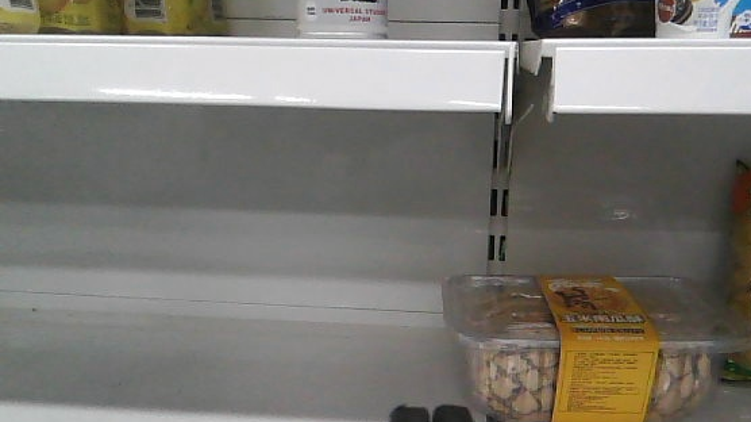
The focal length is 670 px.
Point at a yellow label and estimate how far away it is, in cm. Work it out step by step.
Location: (611, 344)
Edge pixels: (560, 354), (658, 346)
Span in pixels = √((658 - 560)² + (354 - 346)²) = 98 px
Actual span ≈ 7.2 cm
Depth = focal length · actual span / span in pixels = 670 · 7.2 / 98 = 49.2 cm
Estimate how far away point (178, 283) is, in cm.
75.3
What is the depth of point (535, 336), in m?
0.509
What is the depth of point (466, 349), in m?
0.529
